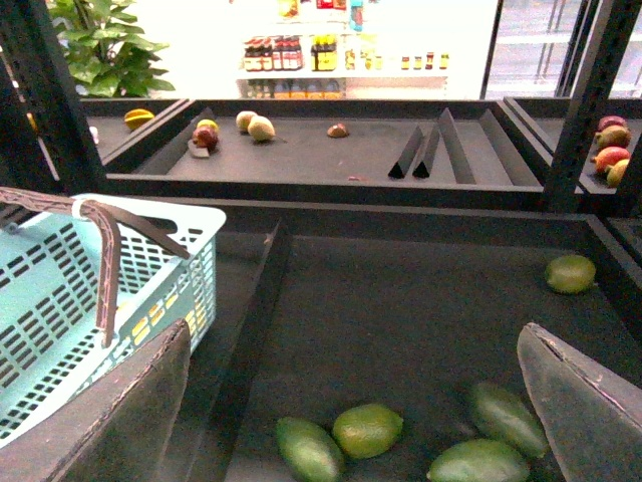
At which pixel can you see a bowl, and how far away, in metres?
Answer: I can't see the bowl here.
quick q: pixel (365, 286) under 1.1 m from the cam? (Y/N)
Answer: Y
Determine whether the basket at (70, 291) is positioned at a distance of less than 1 m from the camera. (Y/N)
Answer: Y
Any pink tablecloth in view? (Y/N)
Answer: N
Say the depth of pixel (596, 203). A rough figure will do.
Answer: Roughly 0.80 m from the viewpoint.
